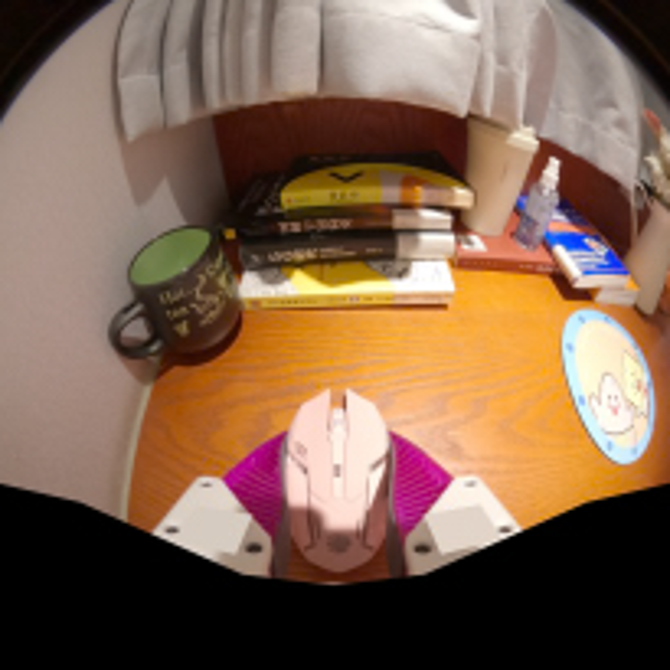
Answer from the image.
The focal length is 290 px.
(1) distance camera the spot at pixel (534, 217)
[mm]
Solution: about 266mm
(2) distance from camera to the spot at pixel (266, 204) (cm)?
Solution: about 28.4cm
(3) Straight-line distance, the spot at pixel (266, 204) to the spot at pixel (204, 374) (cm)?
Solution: about 18.9cm
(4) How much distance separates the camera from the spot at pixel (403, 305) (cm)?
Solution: about 28.1cm
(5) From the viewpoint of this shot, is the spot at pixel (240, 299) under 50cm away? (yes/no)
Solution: yes
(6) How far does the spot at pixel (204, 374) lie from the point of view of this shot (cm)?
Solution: about 23.9cm
